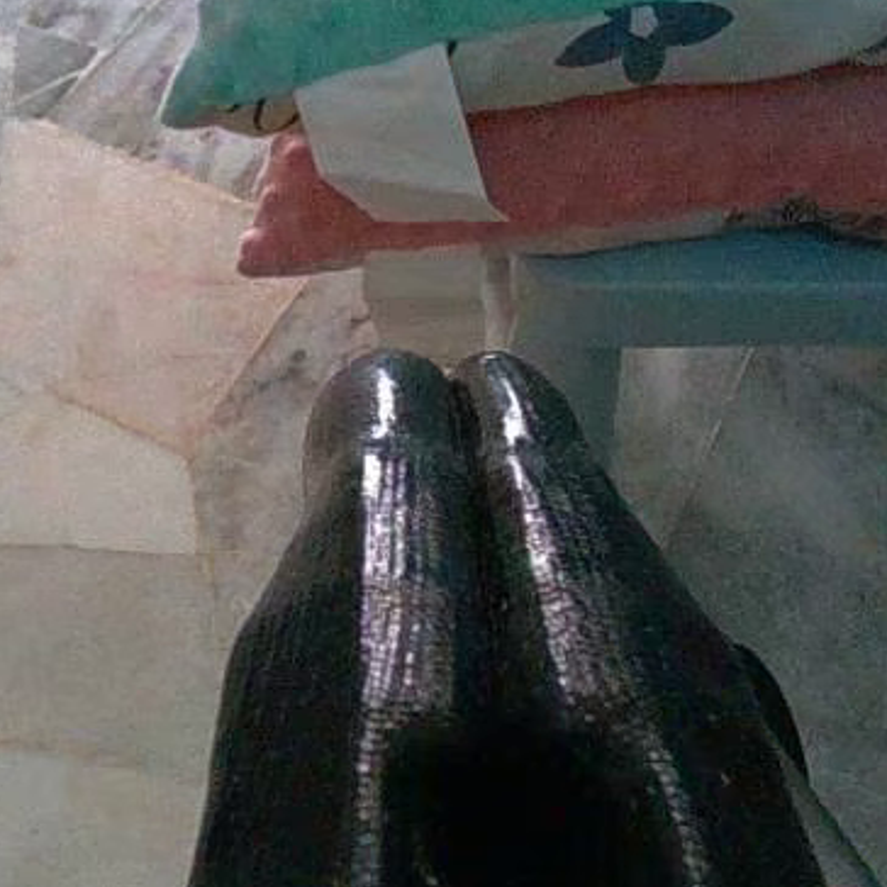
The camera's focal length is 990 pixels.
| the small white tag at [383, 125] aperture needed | 4.5 cm |
